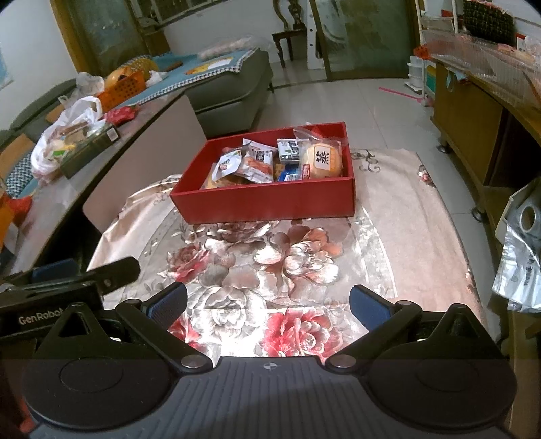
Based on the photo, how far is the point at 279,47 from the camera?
216.7 centimetres

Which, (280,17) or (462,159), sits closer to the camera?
(462,159)

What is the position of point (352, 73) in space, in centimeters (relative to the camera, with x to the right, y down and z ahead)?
(60.2, -114.3, 153.4)

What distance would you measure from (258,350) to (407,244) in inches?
9.05

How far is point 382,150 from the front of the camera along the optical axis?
1.482 ft

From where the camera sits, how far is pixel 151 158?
61.5 centimetres

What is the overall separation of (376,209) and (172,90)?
912 millimetres

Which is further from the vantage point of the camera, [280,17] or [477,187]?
[280,17]

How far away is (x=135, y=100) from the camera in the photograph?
35.93 inches

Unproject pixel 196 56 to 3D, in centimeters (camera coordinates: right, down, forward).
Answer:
(-53.2, -123.6, 144.8)

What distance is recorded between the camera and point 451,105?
1.853 ft

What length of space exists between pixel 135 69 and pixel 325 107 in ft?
3.475

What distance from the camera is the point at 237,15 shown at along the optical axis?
2.161 meters

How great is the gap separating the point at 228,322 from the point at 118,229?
325 millimetres

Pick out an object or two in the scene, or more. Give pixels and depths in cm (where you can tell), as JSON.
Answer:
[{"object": "silvery bag", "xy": [521, 263]}, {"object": "clear bag", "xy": [321, 157]}, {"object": "curved grey counter", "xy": [44, 209]}, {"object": "red box", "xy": [267, 203], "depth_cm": 35.9}, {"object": "floral tablecloth", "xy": [271, 267], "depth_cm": 32.9}, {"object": "grey sofa", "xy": [230, 91], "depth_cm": 85.9}]

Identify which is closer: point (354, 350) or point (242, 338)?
point (354, 350)

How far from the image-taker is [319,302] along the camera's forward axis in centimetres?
28.0

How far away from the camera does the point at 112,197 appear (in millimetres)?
483
